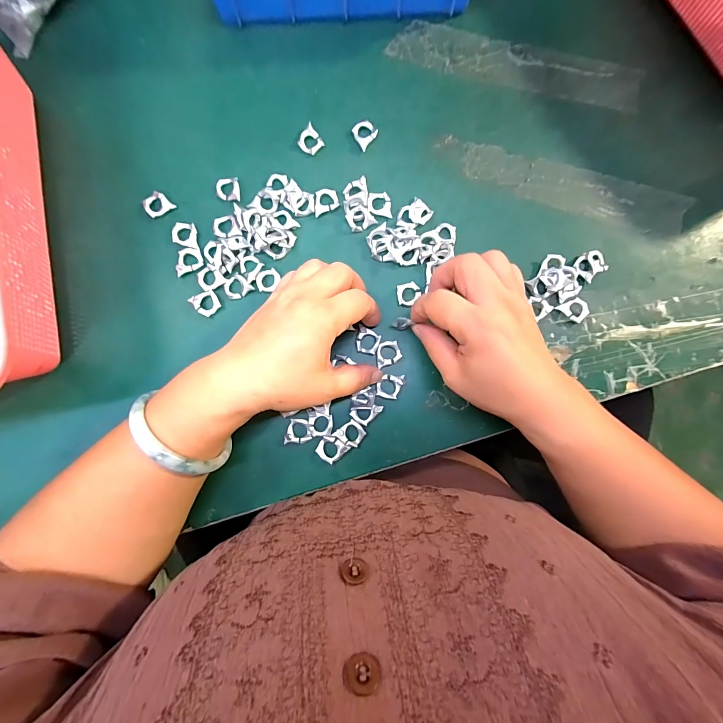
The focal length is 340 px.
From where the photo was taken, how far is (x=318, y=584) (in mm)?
155

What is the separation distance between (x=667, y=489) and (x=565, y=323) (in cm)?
13.8

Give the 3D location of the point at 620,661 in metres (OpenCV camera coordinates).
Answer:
(0.100, 0.115, 0.129)

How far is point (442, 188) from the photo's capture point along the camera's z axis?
0.957 ft

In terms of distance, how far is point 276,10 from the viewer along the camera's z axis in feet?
0.943

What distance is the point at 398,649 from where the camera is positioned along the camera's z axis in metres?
0.139

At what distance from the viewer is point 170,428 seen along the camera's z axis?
0.661 ft

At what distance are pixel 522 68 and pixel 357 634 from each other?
43.8cm

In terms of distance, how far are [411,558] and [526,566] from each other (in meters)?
0.054

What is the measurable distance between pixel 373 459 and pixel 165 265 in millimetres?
234

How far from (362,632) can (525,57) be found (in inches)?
17.59

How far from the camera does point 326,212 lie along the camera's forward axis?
0.286 metres

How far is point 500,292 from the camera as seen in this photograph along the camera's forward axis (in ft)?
0.701

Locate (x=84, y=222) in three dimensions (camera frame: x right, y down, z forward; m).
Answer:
(-0.232, -0.116, 0.281)

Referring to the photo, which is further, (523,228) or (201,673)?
(523,228)

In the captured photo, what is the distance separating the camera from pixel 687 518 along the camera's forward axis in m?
0.226

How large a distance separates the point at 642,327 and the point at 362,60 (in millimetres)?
341

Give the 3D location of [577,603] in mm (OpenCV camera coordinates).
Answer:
(94, 105, 145)

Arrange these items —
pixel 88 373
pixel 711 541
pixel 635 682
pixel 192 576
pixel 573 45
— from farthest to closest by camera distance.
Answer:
1. pixel 573 45
2. pixel 88 373
3. pixel 711 541
4. pixel 192 576
5. pixel 635 682

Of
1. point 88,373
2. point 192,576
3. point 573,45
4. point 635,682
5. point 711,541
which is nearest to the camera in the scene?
point 635,682

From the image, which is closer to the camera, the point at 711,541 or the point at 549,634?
the point at 549,634

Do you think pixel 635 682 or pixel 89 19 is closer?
pixel 635 682

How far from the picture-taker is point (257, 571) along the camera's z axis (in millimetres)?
163
